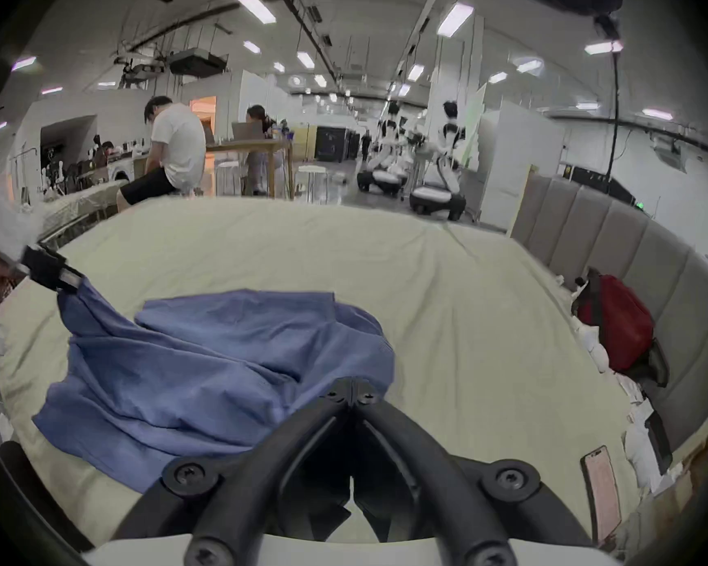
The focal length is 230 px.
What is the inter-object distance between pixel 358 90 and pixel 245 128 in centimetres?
659.8

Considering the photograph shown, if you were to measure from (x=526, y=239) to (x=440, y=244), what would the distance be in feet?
1.58

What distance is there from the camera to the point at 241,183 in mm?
2657

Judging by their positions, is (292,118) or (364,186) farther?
(292,118)

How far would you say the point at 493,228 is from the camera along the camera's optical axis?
2643mm

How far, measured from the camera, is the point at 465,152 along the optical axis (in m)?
2.72

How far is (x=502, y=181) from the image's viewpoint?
2.35m

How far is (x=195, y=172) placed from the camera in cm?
128.5

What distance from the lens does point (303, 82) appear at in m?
5.74

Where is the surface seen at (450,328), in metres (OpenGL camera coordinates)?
(0.168, -0.080, -0.379)

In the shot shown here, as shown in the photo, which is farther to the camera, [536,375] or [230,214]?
[230,214]

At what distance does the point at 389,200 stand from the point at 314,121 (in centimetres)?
560.2

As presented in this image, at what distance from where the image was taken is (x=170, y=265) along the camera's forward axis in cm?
43.9

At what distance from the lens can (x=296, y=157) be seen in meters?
7.00

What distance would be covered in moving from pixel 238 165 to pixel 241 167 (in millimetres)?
51

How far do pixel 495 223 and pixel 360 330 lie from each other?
10.138 feet

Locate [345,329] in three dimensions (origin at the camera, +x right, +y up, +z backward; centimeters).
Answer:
(-1.1, -6.1, -30.5)

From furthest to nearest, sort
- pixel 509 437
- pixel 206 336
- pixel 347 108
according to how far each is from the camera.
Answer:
1. pixel 347 108
2. pixel 206 336
3. pixel 509 437

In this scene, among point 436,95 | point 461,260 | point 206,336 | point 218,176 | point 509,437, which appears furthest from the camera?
point 436,95

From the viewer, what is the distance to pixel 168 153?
1.06 meters

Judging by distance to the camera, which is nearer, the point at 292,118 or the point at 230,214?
the point at 230,214

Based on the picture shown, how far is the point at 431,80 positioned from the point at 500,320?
6.31 m

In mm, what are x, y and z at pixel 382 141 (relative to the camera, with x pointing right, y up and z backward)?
(421, 2136, -3064)
